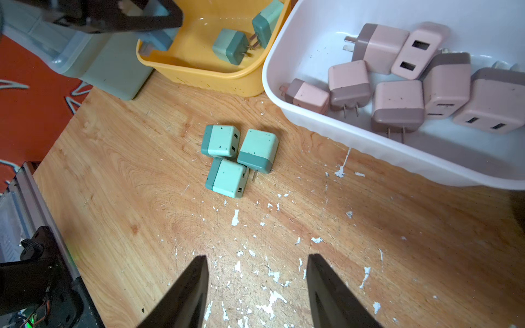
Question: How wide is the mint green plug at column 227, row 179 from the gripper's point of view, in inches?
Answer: Around 2.0 in across.

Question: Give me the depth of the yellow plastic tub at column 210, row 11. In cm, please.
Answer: Approximately 34.6 cm.

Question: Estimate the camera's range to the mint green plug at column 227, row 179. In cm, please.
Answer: It's 23.2 cm away.

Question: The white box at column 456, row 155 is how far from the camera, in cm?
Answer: Roughly 18.3 cm from the viewpoint.

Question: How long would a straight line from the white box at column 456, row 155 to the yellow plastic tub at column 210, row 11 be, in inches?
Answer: They're about 16.4 in apart.

